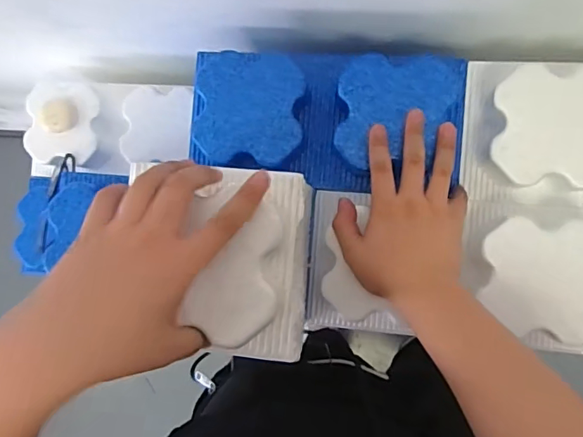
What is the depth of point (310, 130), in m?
0.501
